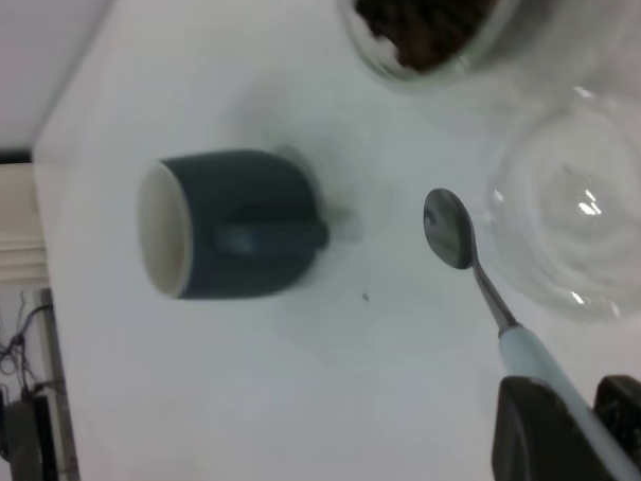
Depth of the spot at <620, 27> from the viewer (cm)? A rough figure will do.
23 cm.

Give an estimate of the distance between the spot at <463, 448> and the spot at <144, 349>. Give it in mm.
403 mm.

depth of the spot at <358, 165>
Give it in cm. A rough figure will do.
35 cm.

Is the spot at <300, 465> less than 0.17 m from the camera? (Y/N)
N.

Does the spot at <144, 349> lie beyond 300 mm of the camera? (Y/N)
Y.

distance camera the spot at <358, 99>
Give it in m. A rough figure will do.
0.35 m.

